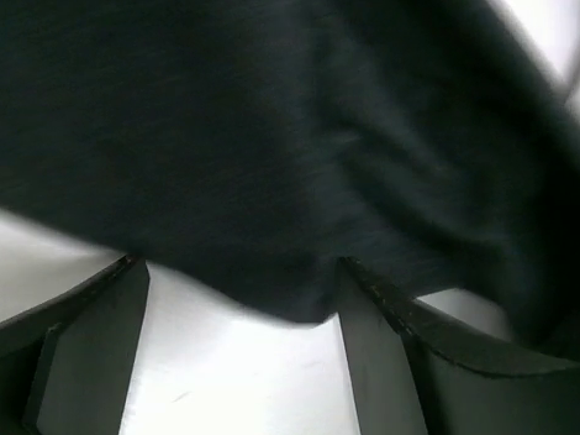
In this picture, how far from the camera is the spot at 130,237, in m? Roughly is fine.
The spot at 130,237 is at a depth of 0.14 m.
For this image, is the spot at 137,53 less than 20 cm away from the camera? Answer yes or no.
Yes.
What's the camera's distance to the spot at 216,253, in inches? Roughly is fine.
The spot at 216,253 is at a depth of 6 in.
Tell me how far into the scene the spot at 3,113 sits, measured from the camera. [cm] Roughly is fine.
The distance between the lens and the spot at 3,113 is 12 cm.
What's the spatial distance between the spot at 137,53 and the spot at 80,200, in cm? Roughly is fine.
The distance of the spot at 137,53 from the spot at 80,200 is about 4 cm.
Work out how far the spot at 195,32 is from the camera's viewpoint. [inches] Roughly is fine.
The range from the camera to the spot at 195,32 is 5 in.
